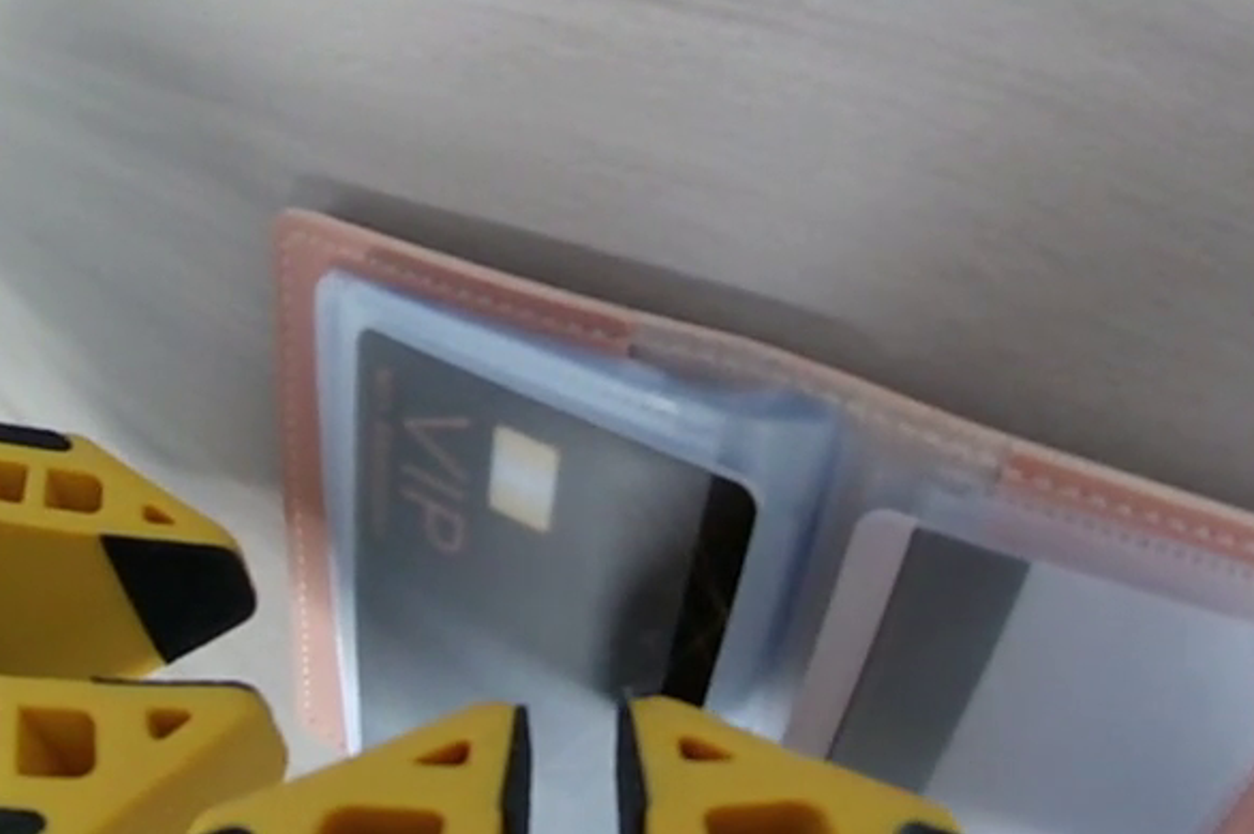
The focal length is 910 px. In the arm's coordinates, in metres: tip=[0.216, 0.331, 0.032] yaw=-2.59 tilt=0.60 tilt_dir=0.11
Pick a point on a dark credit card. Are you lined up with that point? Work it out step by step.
Dark credit card: pixel (553, 550)
Spot straight below the gripper: (663, 684)
Gap right in the image ≈ -0.015 m
Gap up in the image ≈ 0.015 m
Image right, in the arm's axes = (cos(yaw), sin(yaw)) = (cos(-2.59), sin(-2.59)) = (-0.852, -0.524)
Image up, in the arm's axes = (-sin(yaw), cos(yaw)) = (0.524, -0.852)
Move = gap right × image right + gap up × image up = -0.015 × (-0.852, -0.524) + 0.015 × (0.524, -0.852) = (0.021, -0.005) m
Target = tip + move = (0.216, 0.331) + (0.021, -0.005) = (0.237, 0.326) m
Distance to move = √(0.021² + (-0.005)²) = 0.022 m
Lined up (within 0.02 m)? 0.022 ≥ 0.02, so no
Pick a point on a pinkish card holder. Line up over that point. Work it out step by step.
Pinkish card holder: pixel (298, 490)
Spot straight below the gripper: (663, 684)
Gap right in the image ≈ -0.074 m
Gap up in the image ≈ 0.003 m
Image right, in the arm's axes = (cos(yaw), sin(yaw)) = (cos(-2.59), sin(-2.59)) = (-0.852, -0.524)
Image up, in the arm's axes = (-sin(yaw), cos(yaw)) = (0.524, -0.852)
Move = gap right × image right + gap up × image up = -0.074 × (-0.852, -0.524) + 0.003 × (0.524, -0.852) = (0.065, 0.036) m
Target = tip + move = (0.216, 0.331) + (0.065, 0.036) = (0.281, 0.367) m
Distance to move = √(0.065² + 0.036²) = 0.074 m
Lined up already (within 0.02 m)? 0.074 ≥ 0.02, so no
